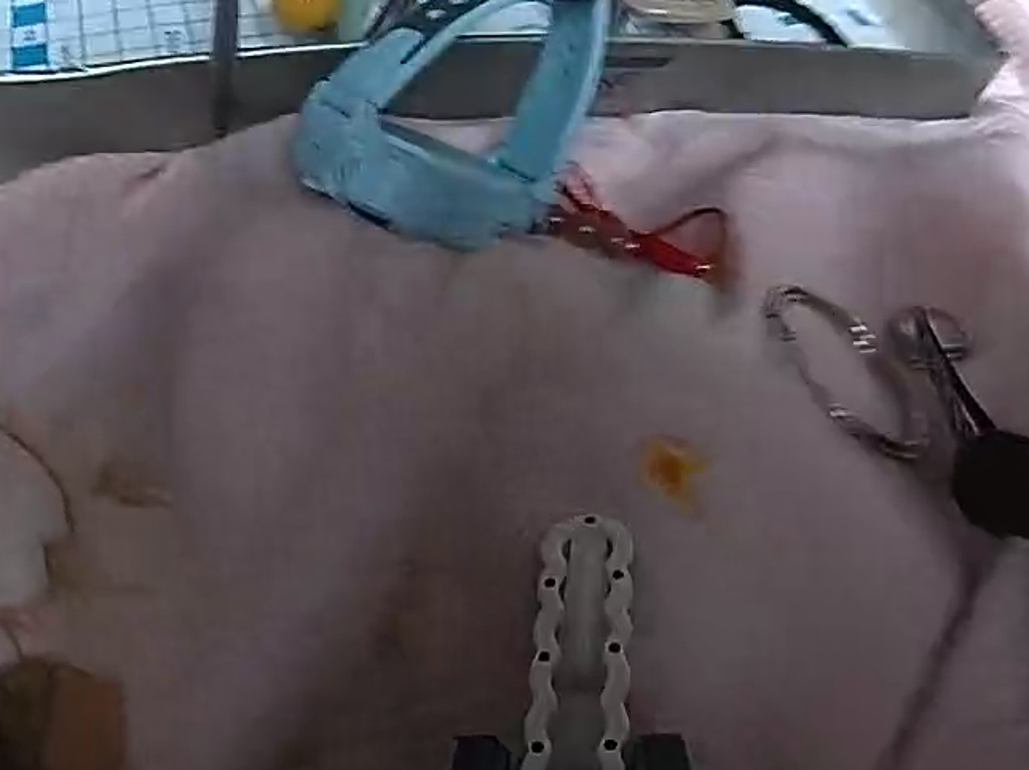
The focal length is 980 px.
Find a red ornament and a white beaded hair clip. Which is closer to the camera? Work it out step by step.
Red ornament: at (659, 238), depth ≈ 21.1 cm
White beaded hair clip: at (587, 652), depth ≈ 12.9 cm
Depths: 12.9 < 21.1
Answer: white beaded hair clip
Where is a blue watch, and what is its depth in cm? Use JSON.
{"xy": [436, 158], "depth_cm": 18.0}
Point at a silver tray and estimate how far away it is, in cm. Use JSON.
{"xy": [45, 150], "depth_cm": 17.7}
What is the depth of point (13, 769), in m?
0.098
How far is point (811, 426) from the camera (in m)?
0.176
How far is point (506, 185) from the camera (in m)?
0.190
